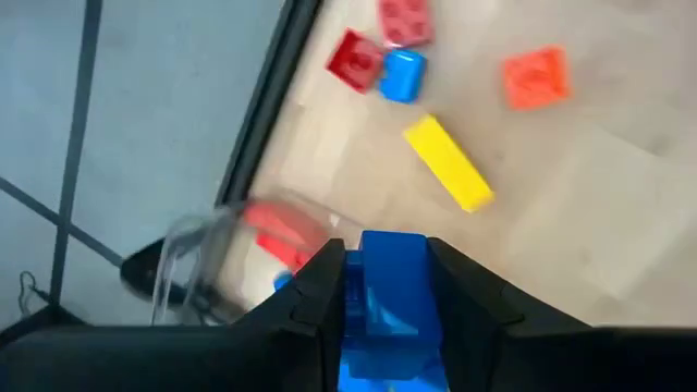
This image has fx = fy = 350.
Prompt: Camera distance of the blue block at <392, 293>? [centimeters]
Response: roughly 8.7 cm

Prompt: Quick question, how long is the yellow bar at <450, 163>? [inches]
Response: roughly 3.0 in

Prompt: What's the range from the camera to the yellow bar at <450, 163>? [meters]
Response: roughly 0.251 m

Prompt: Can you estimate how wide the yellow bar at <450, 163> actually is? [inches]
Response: roughly 1.0 in

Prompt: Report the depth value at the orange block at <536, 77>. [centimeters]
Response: roughly 21.8 cm

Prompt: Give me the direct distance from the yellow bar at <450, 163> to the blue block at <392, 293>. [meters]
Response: roughly 0.181 m

